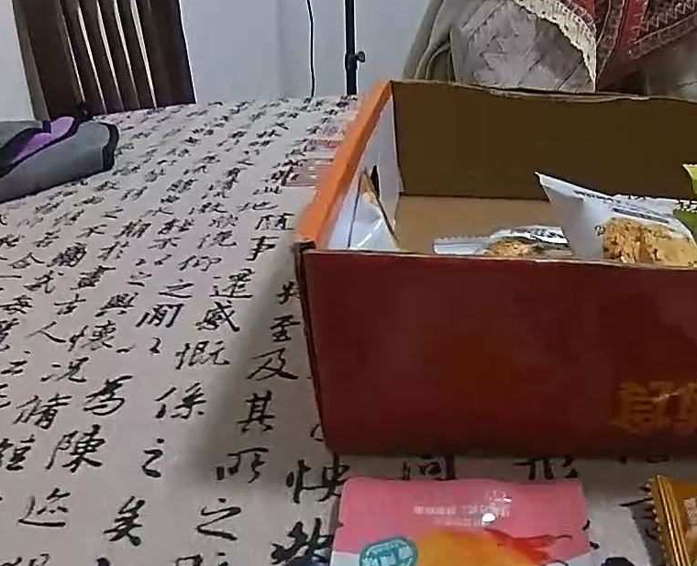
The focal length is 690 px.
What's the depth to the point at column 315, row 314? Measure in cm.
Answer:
Roughly 18.5 cm
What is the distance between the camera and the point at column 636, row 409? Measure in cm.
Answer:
Roughly 18.4 cm
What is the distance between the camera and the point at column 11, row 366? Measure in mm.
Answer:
Roughly 271 mm
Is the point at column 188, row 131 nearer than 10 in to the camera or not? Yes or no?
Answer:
No
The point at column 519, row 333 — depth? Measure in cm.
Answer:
Roughly 17.6 cm
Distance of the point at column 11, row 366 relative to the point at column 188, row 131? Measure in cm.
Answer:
Roughly 34.3 cm
